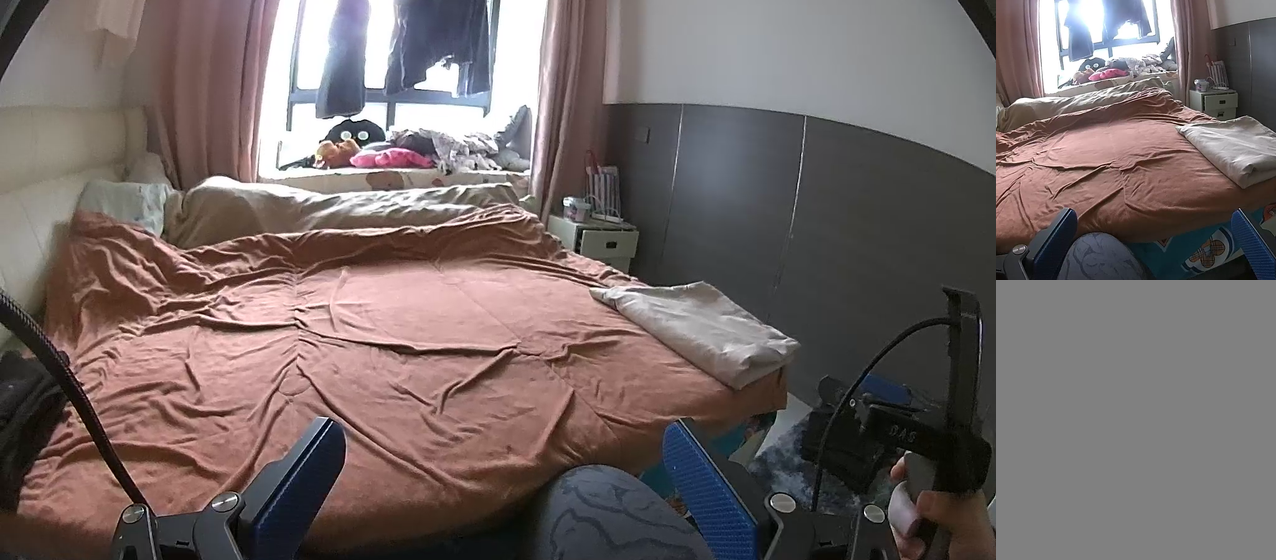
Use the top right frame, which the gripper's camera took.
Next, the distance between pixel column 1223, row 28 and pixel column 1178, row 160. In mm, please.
1970
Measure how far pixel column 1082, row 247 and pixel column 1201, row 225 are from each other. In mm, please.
228
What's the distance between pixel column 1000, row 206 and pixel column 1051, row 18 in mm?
2276
